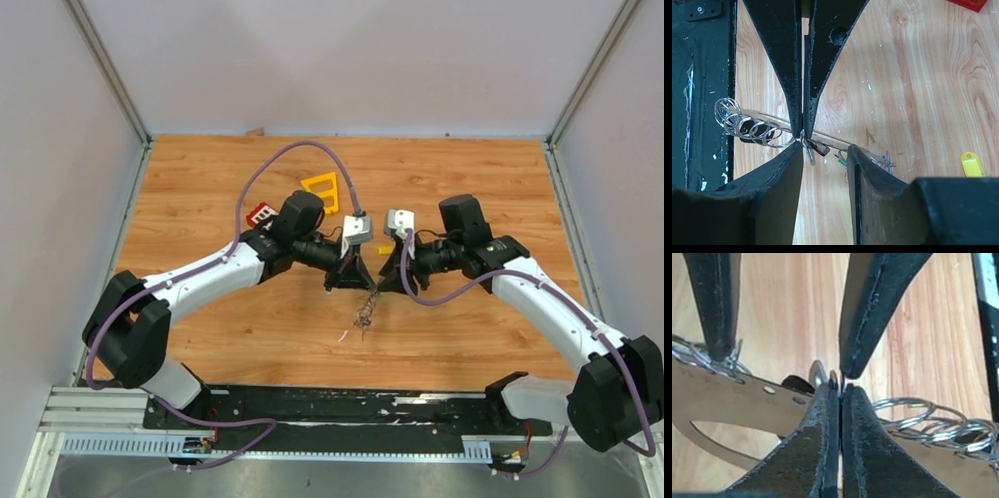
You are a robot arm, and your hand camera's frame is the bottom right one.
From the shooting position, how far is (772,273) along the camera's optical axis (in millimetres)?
332

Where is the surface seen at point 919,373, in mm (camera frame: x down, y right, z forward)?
(-2, 54, 341)

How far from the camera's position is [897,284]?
120 millimetres

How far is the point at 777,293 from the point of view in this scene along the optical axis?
1.082ft

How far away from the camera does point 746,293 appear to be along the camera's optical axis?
32.4 cm

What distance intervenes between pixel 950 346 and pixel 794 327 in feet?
0.343

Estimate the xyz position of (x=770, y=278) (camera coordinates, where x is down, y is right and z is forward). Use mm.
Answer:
(-61, -41, 331)

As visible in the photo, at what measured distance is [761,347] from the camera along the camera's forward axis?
1.046ft

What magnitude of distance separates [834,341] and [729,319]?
204mm

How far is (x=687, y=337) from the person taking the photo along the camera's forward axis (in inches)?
12.16

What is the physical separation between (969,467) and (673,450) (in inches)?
7.30

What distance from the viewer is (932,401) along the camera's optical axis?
33.9 centimetres

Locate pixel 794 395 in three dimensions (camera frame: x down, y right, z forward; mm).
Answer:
(6, -13, 174)

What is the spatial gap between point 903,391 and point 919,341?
0.120 ft

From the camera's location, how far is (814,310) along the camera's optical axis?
1.094 feet

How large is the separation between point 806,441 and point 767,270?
0.244m

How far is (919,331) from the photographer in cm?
34.9
